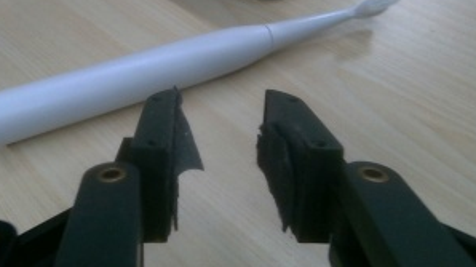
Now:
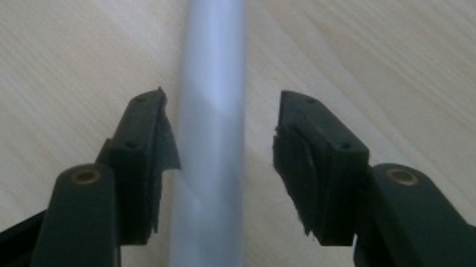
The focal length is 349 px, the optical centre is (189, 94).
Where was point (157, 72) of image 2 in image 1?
hidden
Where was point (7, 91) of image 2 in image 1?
hidden
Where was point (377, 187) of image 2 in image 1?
on the gripper
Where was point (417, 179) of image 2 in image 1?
on the gripper
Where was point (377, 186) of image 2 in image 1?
on the gripper
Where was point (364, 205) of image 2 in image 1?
on the gripper
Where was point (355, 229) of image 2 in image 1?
on the gripper
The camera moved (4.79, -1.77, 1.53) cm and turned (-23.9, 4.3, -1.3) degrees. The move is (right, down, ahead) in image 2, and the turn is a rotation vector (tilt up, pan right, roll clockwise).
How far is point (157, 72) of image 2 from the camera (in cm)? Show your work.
Same point in image 1: hidden, so can't triangulate
Depth: about 14.8 cm
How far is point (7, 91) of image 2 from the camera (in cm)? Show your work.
Same point in image 1: hidden, so can't triangulate
Depth: about 14.5 cm
